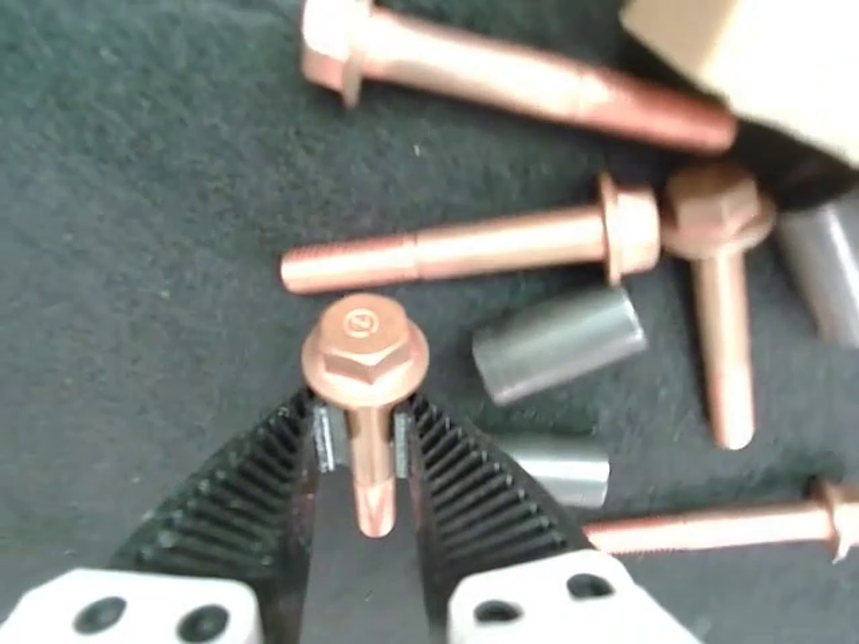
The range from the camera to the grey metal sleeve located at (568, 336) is 0.121 m.
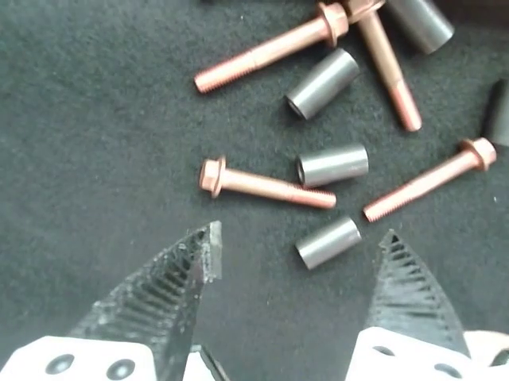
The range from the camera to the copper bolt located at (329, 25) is 0.158 m.
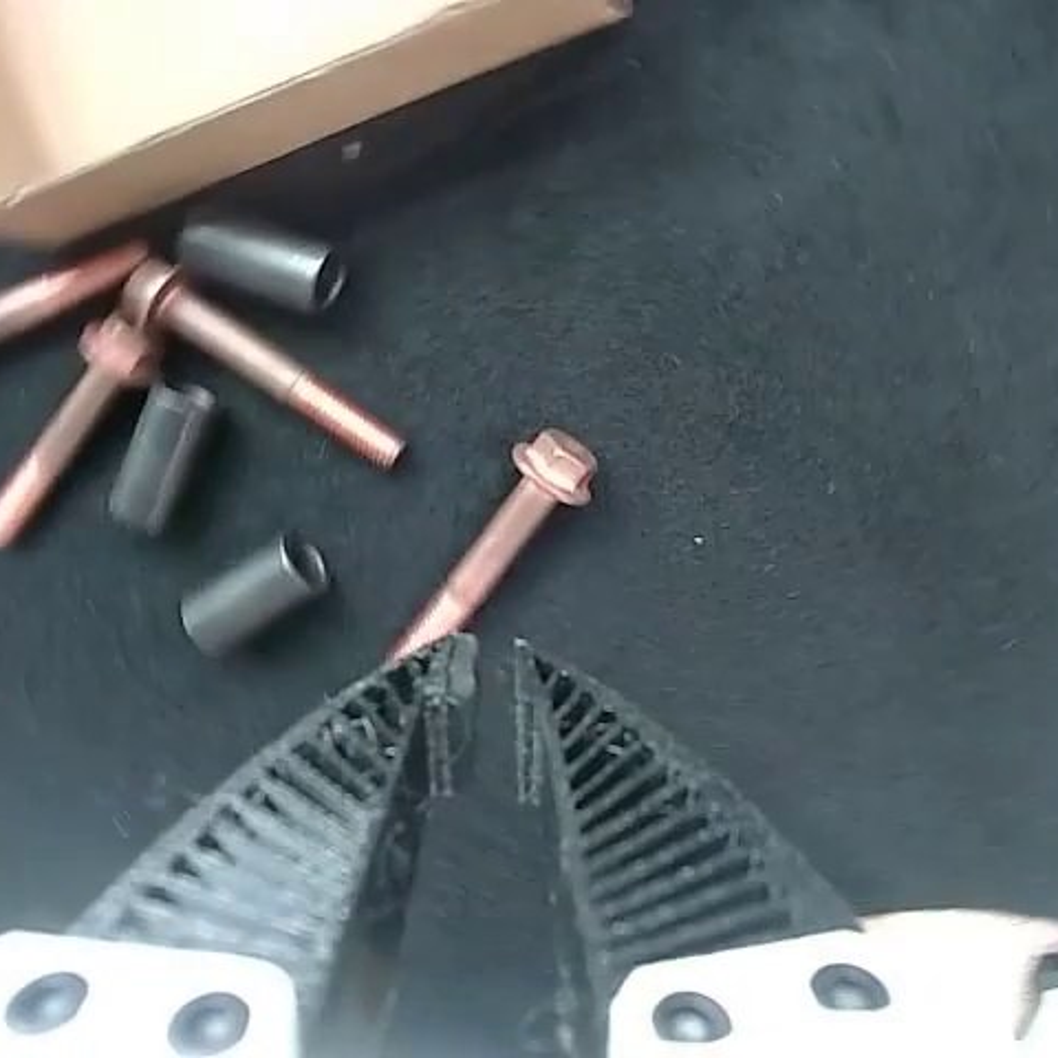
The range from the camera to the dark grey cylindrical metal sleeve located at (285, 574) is 0.244 m.
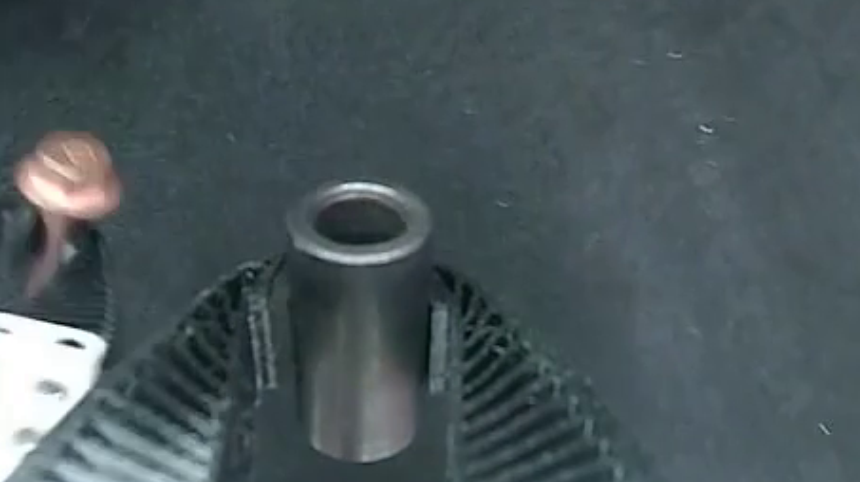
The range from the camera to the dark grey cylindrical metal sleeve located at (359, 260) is 0.108 m.
